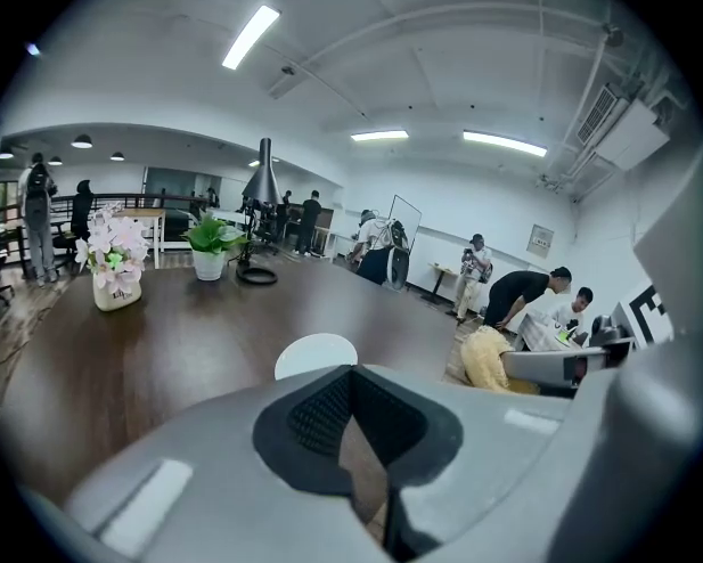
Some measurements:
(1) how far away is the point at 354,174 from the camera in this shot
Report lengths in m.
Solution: The camera is 4.402 m from the point at 354,174.
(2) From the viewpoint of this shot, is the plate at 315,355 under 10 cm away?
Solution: Nope
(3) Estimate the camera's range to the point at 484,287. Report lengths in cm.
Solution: Around 291.5 cm.
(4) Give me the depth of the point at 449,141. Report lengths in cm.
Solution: Roughly 248.3 cm from the viewpoint.
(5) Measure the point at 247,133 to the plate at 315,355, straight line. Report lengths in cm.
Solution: About 419.6 cm apart.
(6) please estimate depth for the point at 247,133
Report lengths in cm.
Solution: 243.6 cm, roughly.
